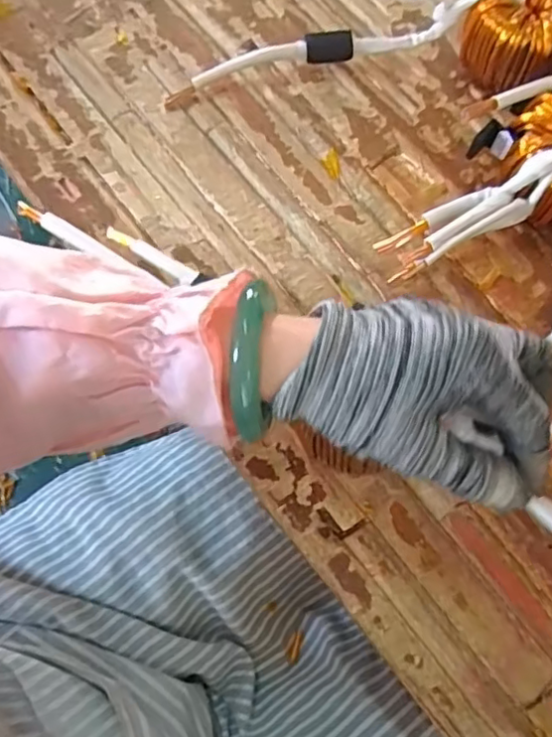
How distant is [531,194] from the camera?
0.342 m

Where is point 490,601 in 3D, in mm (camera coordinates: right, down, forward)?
(108, 117, 291)

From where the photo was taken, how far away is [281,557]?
1.392 ft

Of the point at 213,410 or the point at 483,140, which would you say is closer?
the point at 213,410

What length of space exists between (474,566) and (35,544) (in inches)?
11.80

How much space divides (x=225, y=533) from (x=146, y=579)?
6.1 centimetres

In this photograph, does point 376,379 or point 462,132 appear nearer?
point 376,379

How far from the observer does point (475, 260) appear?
36.7 cm

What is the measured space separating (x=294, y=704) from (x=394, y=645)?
0.145 meters

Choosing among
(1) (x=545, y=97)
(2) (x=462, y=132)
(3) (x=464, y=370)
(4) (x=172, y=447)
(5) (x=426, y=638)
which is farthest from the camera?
(4) (x=172, y=447)

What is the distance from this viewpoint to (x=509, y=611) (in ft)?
0.958

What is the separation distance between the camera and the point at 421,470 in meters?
0.226

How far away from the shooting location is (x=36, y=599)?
0.391m

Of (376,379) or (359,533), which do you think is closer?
(376,379)

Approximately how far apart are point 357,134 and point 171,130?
123mm

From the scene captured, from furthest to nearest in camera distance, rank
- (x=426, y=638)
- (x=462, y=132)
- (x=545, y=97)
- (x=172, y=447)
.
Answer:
1. (x=172, y=447)
2. (x=462, y=132)
3. (x=545, y=97)
4. (x=426, y=638)

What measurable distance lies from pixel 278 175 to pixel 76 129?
13.7cm

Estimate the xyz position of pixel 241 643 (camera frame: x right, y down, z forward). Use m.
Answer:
(-0.024, 0.194, 0.416)

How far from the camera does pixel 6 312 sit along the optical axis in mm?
246

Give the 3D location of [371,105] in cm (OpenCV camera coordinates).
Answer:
(6.5, -17.7, 41.6)

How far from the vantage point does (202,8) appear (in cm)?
45.7

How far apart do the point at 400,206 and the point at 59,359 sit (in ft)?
0.784

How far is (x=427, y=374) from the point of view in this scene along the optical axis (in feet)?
0.726
